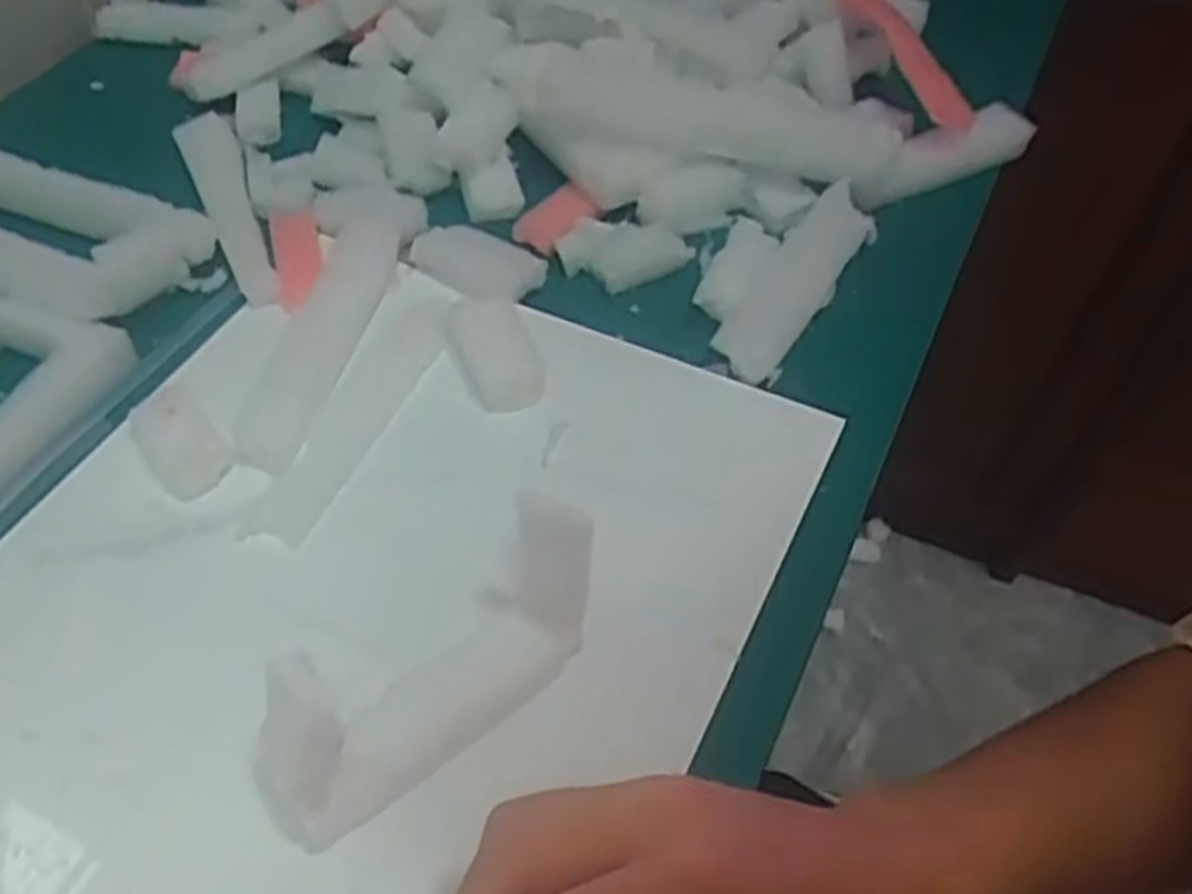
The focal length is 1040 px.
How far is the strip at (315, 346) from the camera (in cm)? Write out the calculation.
Opposite edges: (385, 220), (249, 465)
Physical size ≈ 13.9 cm
Apparent size = √((385 - 249)² + (465 - 220)²) = 280 px
Distance = focal length · physical size / apparent size = 1040 · 13.9 / 280 = 51.6 cm
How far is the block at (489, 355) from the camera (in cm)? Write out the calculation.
Opposite edges: (467, 297), (524, 408)
Physical size ≈ 6.1 cm
Apparent size = √((524 - 467)² + (408 - 297)²) = 125 px
Distance = focal length · physical size / apparent size = 1040 · 6.1 / 125 = 50.8 cm
